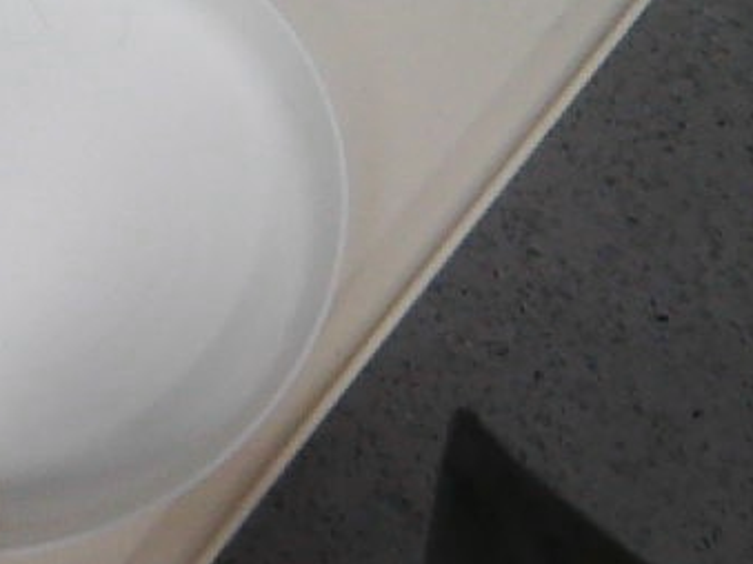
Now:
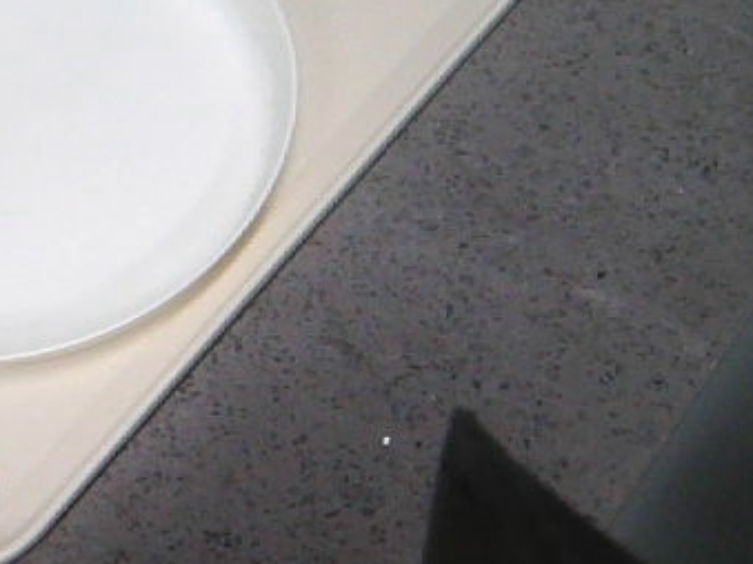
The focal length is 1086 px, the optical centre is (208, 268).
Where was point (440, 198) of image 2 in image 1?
[511, 313]
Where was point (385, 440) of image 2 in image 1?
out of view
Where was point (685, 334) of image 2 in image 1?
out of view
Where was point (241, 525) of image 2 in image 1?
out of view
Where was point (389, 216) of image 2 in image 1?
[452, 336]
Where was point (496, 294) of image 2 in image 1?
[577, 439]
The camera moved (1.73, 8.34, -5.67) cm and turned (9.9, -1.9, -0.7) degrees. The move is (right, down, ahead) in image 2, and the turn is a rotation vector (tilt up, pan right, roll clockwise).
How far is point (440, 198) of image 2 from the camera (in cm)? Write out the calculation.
Same point in image 1: (511, 313)
Lens distortion: small
Corrected for the turn = (511, 313) rotated by (-9.9, 1.9, 0.7) degrees = (556, 510)
Shift in y = 510 - 198 = 312 px
Pixels from centre = 510 - 268 = 242 px
Depth = (focal length × move down - pixels from centre × move ahead) / shift = (1086 × 8.34 - 242 × (-5.67)) / 312 = (9057.24 - (-1372.14)) / 312 = 10429.38 / 312 = 33.4 cm
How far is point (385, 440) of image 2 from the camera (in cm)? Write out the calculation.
Same point in image 1: out of view, so can't triangulate
Depth ≈ 29.9 cm
